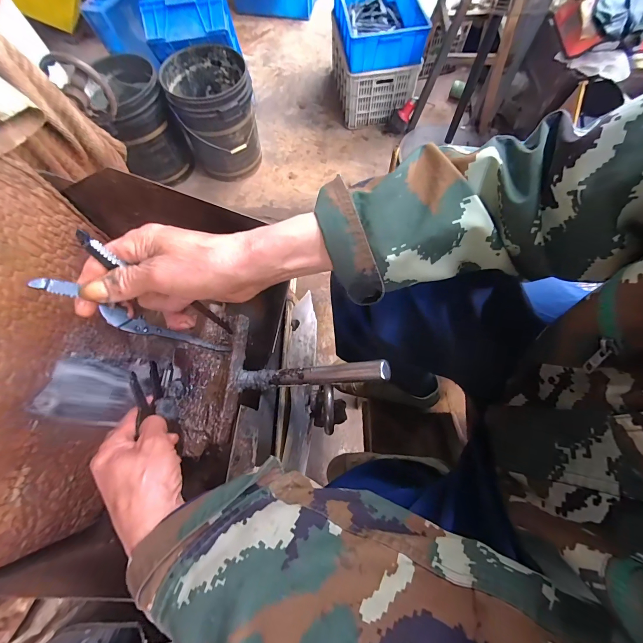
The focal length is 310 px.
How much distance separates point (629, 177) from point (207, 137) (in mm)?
1581

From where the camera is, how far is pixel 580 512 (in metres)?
0.23

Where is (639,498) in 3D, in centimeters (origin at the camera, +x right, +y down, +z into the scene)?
(21.7, 12.1, 21.1)

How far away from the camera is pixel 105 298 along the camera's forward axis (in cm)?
24.0

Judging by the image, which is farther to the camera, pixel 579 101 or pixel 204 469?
pixel 579 101

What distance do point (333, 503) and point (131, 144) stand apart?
1684 millimetres

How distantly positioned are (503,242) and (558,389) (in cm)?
14.1

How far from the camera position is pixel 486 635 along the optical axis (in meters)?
0.17

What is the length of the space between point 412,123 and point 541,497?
6.294 feet

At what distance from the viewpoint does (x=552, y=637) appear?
0.549ft

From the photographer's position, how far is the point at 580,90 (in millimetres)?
1176

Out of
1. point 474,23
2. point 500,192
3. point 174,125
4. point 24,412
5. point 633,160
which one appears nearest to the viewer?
point 633,160

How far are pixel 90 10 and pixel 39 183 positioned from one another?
1775 millimetres

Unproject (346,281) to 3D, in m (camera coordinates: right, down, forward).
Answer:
(0.021, -0.035, 0.270)

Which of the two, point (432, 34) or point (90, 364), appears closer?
point (90, 364)

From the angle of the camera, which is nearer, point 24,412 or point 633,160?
point 633,160

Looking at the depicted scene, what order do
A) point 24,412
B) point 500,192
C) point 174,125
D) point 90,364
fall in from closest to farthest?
point 500,192, point 24,412, point 90,364, point 174,125

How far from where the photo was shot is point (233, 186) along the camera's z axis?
163.9 cm

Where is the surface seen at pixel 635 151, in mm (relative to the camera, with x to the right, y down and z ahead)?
(183, -99, 180)

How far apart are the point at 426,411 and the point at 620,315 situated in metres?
0.56

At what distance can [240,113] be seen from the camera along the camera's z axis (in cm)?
133.0

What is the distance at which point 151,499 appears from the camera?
9.30 inches

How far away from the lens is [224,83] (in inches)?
60.10
